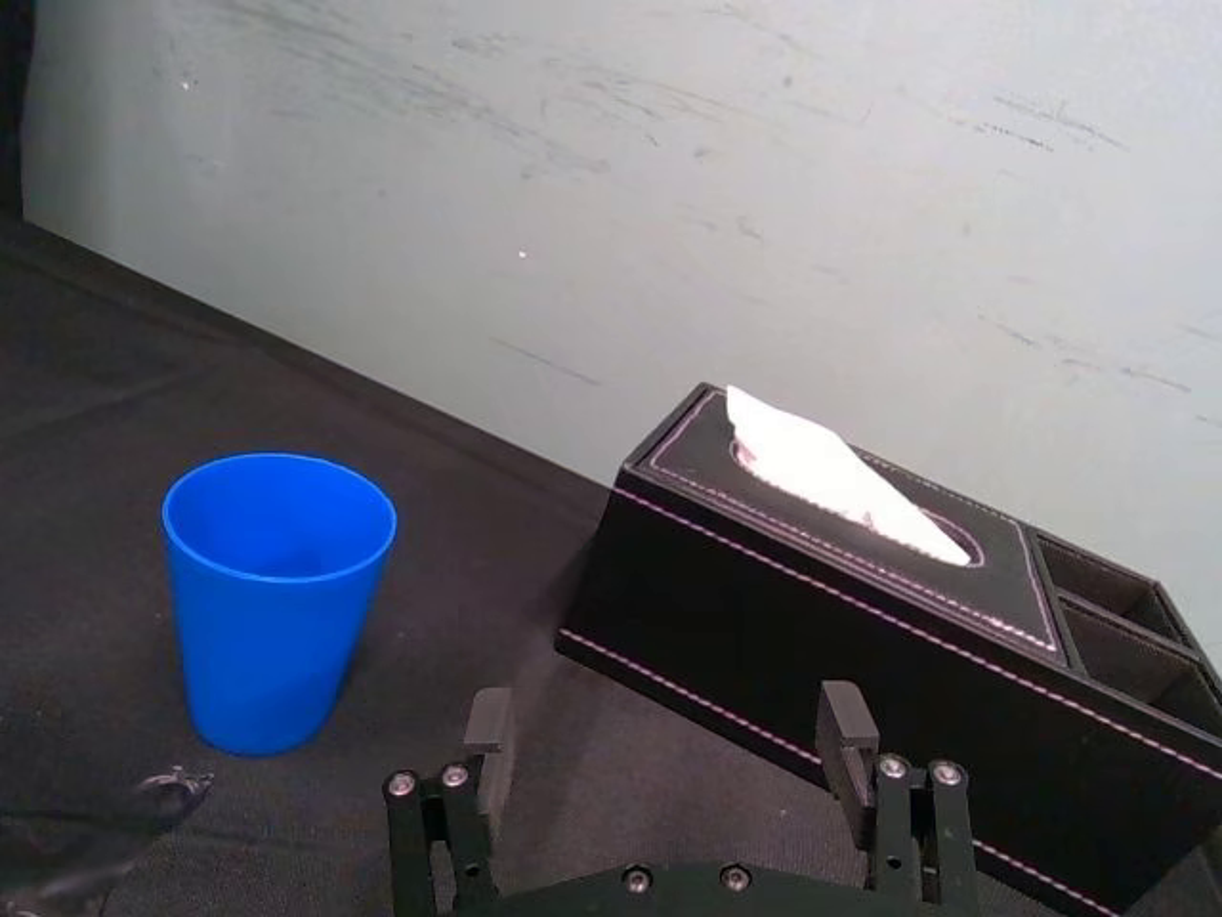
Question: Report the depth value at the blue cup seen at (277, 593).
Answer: 197mm from the camera.

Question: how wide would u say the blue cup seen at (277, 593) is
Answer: That'd be about 56mm.

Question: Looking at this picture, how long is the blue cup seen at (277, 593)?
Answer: Somewhere around 95mm.

